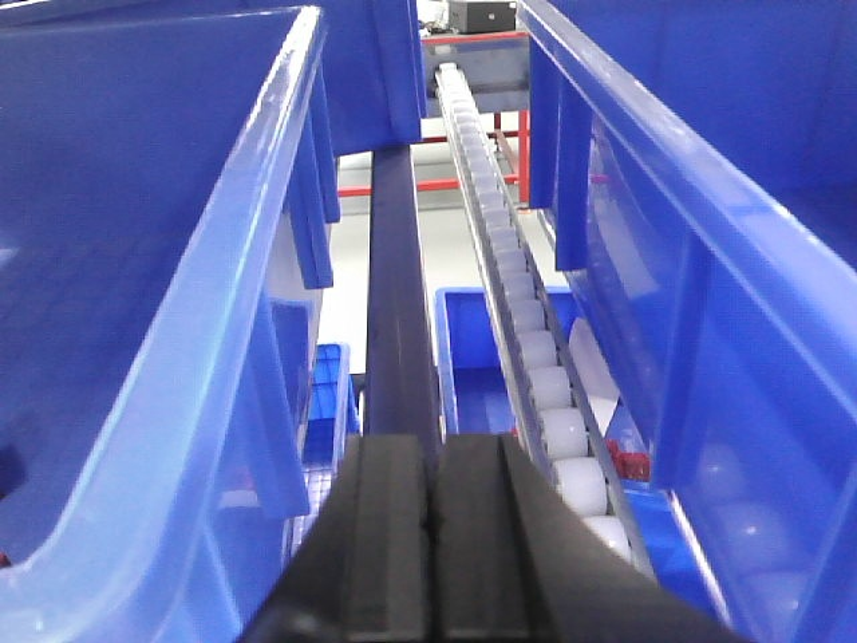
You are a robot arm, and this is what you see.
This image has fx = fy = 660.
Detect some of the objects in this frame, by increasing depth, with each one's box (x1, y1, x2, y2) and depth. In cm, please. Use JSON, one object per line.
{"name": "blue plastic bin", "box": [521, 0, 857, 643], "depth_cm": 22.3}
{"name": "roller track", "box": [435, 64, 652, 575], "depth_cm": 36.5}
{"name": "blue plastic bin", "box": [0, 8, 329, 642], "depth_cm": 54.3}
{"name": "blue plastic bin", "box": [0, 0, 426, 155], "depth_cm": 59.8}

